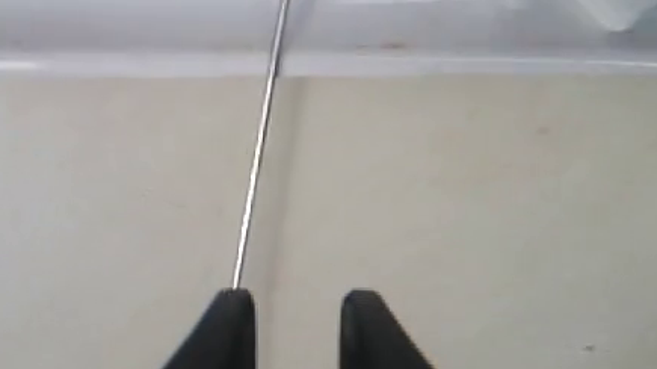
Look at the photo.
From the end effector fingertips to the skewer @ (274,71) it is 4.0 inches.
